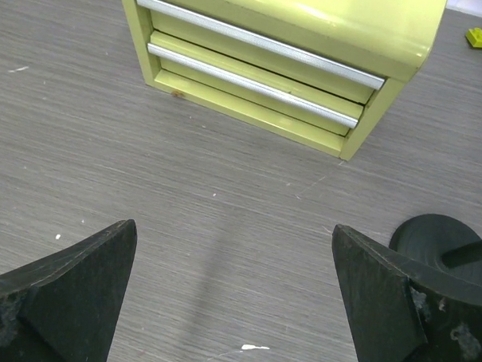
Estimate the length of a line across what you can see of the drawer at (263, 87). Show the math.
Actual size: about 23.8 cm
Edges: (148, 45), (356, 122)
Size in pixels = sqrt((356 - 148)^2 + (122 - 45)^2) = 222 px
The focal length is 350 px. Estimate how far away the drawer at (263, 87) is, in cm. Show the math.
Depth = focal length * actual size / size in pixels = 350 * 23.8 / 222 = 37.5 cm
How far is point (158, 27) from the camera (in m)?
0.367
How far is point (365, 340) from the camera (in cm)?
11.3
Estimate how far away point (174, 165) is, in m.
0.405
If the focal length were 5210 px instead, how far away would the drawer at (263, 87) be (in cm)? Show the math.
Depth = focal length * actual size / size in pixels = 5210 * 23.8 / 222 = 558.5 cm
